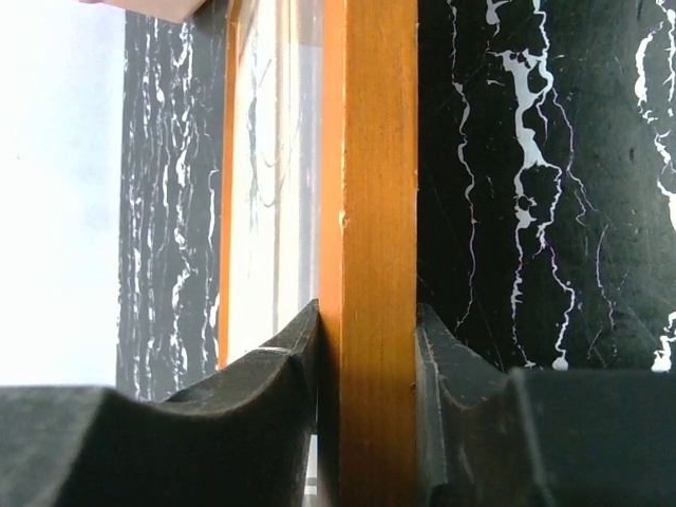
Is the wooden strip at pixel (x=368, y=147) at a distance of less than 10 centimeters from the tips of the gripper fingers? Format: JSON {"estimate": true}
